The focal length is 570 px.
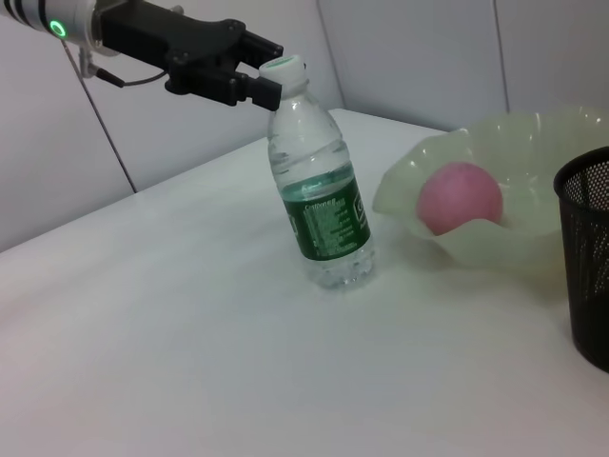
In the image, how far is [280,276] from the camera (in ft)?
1.68

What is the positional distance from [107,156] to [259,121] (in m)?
0.24

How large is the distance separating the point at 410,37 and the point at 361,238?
14.45 inches

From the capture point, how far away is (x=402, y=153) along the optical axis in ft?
2.25

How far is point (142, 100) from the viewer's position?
2.776ft

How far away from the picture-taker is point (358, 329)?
0.41m

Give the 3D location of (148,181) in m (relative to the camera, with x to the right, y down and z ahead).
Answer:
(-0.249, -0.075, 0.889)

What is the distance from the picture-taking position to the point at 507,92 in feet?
1.97

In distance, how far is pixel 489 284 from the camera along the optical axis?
0.42 metres

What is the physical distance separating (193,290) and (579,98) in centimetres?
38.9

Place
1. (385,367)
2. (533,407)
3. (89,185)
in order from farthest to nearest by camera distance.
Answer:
(89,185), (385,367), (533,407)

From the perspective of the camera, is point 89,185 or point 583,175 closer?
point 583,175

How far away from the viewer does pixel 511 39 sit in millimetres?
561

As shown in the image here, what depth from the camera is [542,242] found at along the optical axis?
35.0 centimetres

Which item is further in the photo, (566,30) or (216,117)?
(216,117)

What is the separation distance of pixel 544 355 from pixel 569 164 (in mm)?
113

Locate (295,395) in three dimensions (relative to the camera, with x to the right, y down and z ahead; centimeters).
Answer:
(-1.0, 10.7, 37.3)

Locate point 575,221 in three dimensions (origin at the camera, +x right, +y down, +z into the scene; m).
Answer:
(0.128, -0.004, 0.282)

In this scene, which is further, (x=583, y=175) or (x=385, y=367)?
(x=385, y=367)

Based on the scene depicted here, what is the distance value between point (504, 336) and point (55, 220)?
2.263 feet

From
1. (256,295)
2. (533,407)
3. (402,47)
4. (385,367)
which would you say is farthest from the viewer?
(402,47)

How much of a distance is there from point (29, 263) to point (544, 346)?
606mm

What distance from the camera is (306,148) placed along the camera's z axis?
418mm
